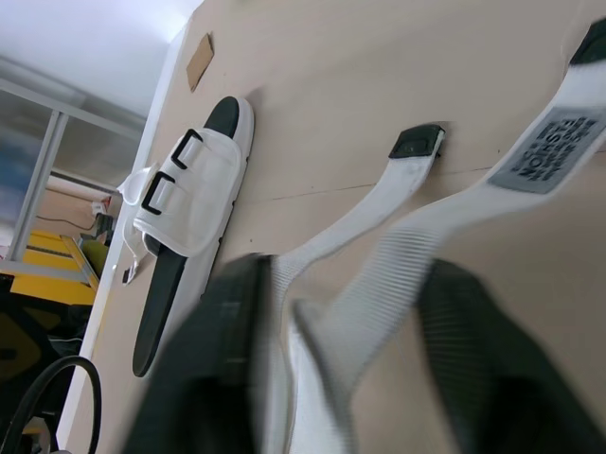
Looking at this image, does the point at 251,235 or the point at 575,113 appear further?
the point at 251,235

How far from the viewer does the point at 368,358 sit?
8.8 centimetres

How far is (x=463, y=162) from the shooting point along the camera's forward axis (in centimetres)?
14.6

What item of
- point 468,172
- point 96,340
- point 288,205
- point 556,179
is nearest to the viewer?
point 556,179

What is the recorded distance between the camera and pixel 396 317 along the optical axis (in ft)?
0.28

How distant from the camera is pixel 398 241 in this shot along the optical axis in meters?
0.09

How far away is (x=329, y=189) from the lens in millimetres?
213

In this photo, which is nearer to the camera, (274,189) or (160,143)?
(274,189)

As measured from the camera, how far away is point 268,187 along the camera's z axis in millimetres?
274

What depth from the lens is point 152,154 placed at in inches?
23.62

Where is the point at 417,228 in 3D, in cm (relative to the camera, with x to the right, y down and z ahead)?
(2.9, 0.0, 9.6)

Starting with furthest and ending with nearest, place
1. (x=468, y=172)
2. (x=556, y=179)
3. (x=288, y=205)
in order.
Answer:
(x=288, y=205) > (x=468, y=172) > (x=556, y=179)

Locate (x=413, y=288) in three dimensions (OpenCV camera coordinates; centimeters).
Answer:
(2.5, 1.4, 8.4)

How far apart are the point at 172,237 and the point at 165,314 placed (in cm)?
6.4

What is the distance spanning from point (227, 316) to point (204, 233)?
0.24m

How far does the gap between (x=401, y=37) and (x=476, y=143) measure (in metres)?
0.09

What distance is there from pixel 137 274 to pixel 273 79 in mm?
307

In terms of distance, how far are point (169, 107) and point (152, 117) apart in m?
0.08

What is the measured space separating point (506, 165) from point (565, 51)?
5.7cm

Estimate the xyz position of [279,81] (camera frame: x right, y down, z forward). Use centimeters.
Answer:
(-2.1, -12.2, 30.7)

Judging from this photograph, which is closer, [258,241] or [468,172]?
[468,172]

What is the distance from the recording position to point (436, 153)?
0.15m

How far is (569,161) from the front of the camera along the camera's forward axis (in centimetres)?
10.5
